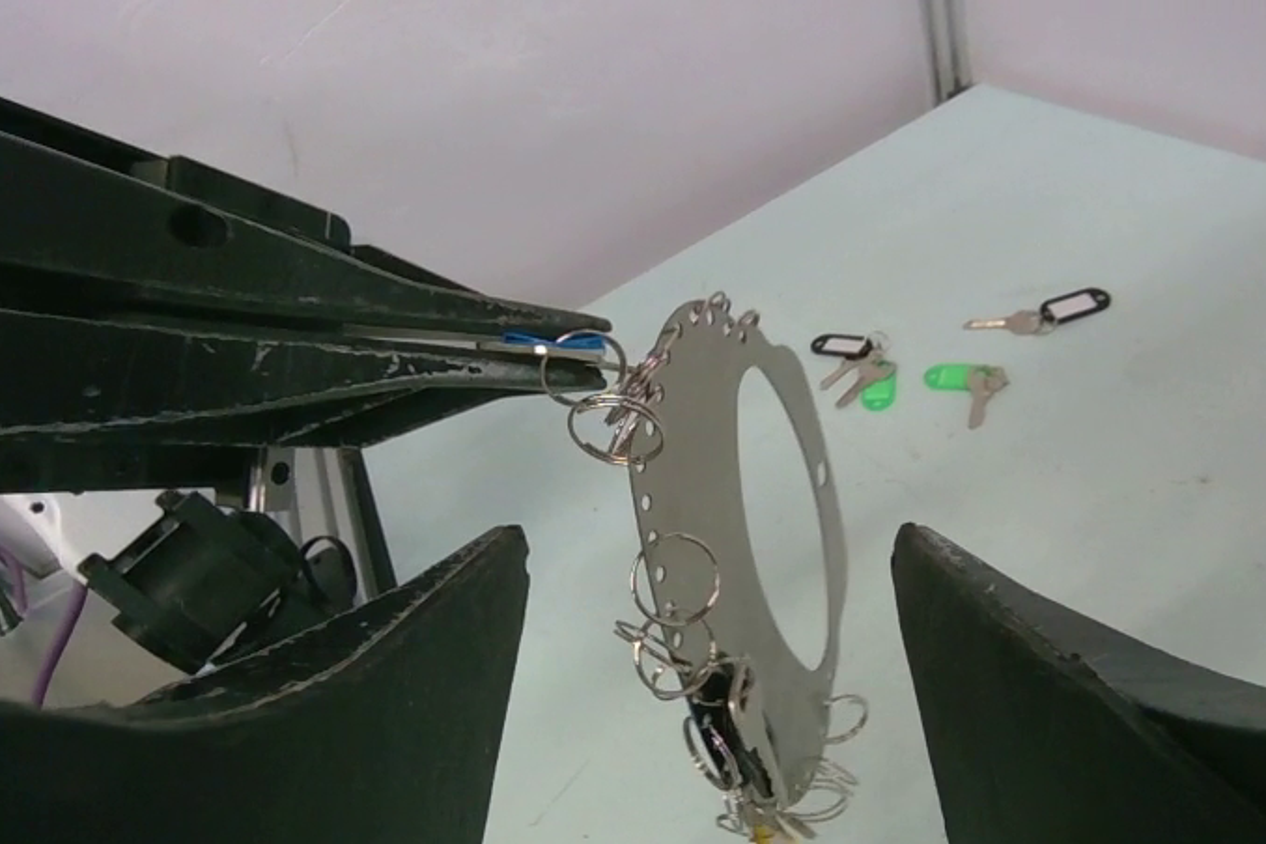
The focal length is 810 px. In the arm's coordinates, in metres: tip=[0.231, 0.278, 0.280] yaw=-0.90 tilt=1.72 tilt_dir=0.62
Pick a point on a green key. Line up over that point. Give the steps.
Green key: pixel (878, 393)
Spot straight below the gripper: below the picture
Error right in the picture ~ 0.043 m
Error up in the picture ~ 0.335 m
Picture right, in the arm's axes = (cos(yaw), sin(yaw)) = (cos(-0.90), sin(-0.90)) = (0.622, -0.783)
Picture up, in the arm's axes = (-sin(yaw), cos(yaw)) = (0.783, 0.622)
Move = error right * picture right + error up * picture up = 0.043 * (0.622, -0.783) + 0.335 * (0.783, 0.622) = (0.289, 0.175) m
Goal = tip + move = (0.231, 0.278) + (0.289, 0.175) = (0.520, 0.453) m
Length of the move = sqrt(0.289**2 + 0.175**2) = 0.338 m
Lined up already (within 0.02 m)? 0.338 >= 0.02, so no
